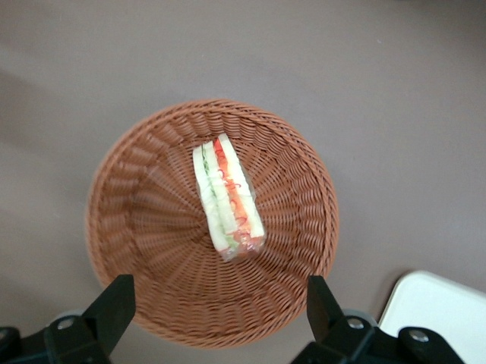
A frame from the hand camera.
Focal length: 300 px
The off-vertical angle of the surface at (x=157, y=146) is 32 degrees.
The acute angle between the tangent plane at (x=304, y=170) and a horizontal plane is 66 degrees.
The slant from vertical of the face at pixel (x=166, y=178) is 90 degrees.
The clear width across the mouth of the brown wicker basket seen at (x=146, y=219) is 27 centimeters.
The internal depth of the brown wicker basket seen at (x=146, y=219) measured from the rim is 5 centimeters.
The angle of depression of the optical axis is 87 degrees.
